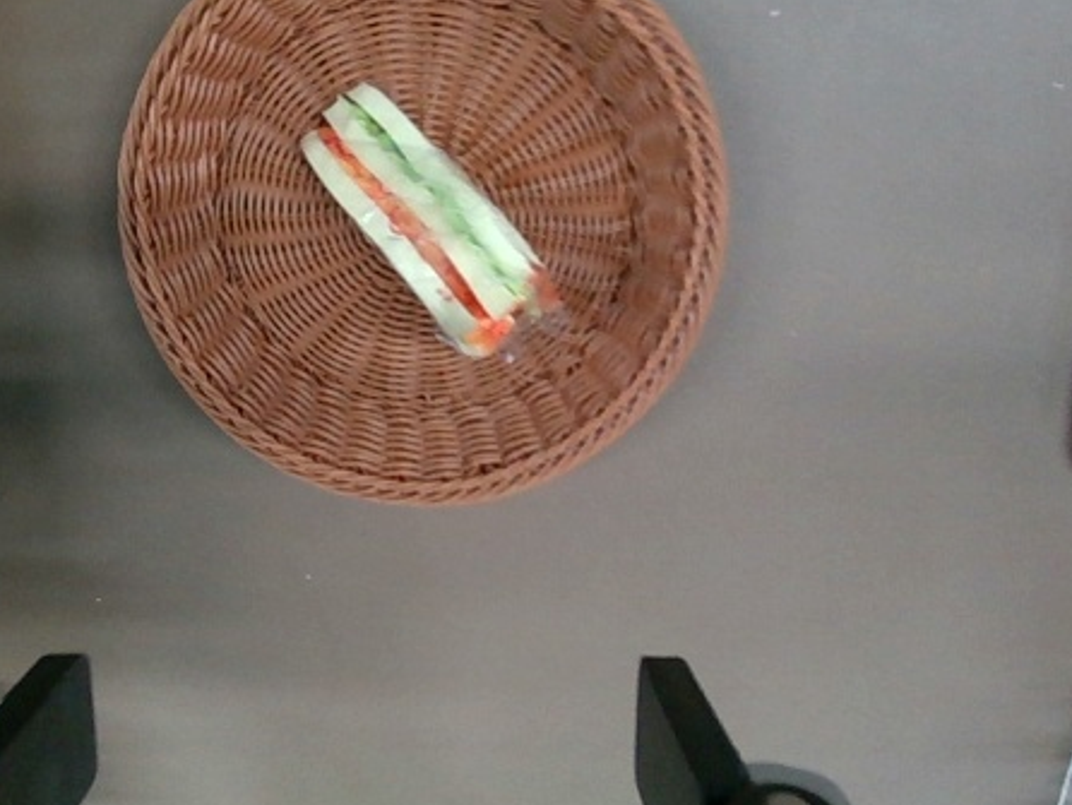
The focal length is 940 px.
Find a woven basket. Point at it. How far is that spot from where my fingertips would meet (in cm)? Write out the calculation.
Where the fingertips would meet: pixel (372, 671), depth ~ 16.3 cm
Woven basket: pixel (522, 49), depth ~ 45.9 cm
Forward = object depth - fingertip depth = 45.9 - 16.3 = 29.6 cm
Right of the fingertips ~ 5.2 cm
Down from the fingertips ~ -21.2 cm
Straight-line distance = sqrt(forward**2 + right**2 + down**2) = sqrt(29.6**2 + 5.2**2 + (-21.2)**2) = 36.8 cm
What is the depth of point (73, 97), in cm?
48.5
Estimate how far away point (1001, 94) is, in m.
0.47
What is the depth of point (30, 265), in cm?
51.5
